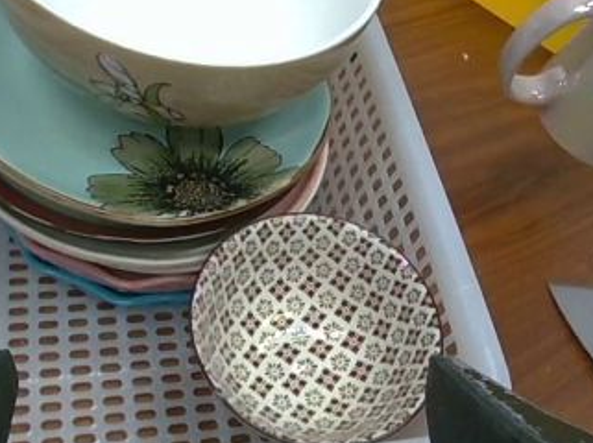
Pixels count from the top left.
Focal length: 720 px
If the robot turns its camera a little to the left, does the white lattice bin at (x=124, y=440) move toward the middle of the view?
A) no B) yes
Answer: B
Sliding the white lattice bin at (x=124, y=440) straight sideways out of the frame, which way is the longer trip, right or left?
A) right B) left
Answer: A
